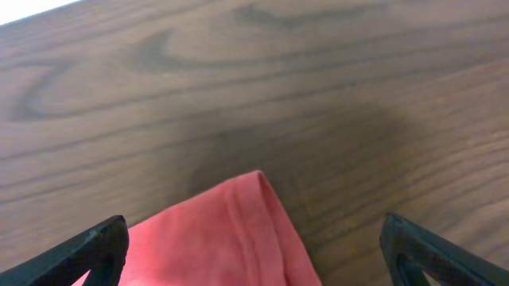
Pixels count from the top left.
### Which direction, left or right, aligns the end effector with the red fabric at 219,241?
It's left for the red fabric at 219,241.

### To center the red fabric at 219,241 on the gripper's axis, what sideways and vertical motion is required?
Move the gripper 0.016 m to the left and 0.028 m down.

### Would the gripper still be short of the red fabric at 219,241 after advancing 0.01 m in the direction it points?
Yes

